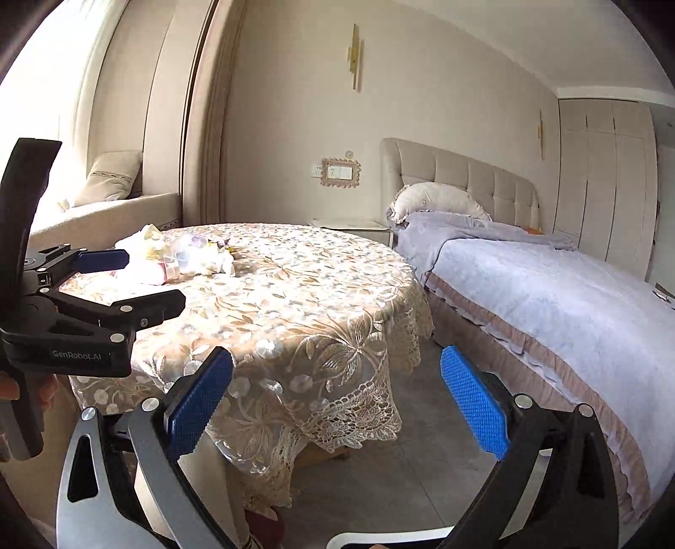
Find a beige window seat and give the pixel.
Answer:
[106, 211]

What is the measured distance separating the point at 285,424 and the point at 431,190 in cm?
164.3

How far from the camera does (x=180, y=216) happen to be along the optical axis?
110.2 cm

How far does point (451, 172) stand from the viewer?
5.719 feet

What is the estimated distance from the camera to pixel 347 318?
277 mm

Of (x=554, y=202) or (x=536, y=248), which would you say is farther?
(x=554, y=202)

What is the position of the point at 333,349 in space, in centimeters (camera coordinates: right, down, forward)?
(-0.3, 6.9, 24.5)

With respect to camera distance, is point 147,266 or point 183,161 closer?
point 147,266

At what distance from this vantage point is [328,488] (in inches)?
19.85

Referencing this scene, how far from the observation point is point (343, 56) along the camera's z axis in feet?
4.422

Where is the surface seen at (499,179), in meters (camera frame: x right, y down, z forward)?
(1.470, -0.888, 1.891)

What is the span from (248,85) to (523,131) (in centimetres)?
260.1

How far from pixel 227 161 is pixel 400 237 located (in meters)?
1.184

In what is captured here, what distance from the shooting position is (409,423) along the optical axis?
72.8 cm

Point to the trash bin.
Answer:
(380, 539)

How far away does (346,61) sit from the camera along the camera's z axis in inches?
53.84

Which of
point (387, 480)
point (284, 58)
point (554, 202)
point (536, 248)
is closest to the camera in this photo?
point (387, 480)

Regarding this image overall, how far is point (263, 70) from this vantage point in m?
1.270

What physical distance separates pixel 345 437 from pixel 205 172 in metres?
1.255
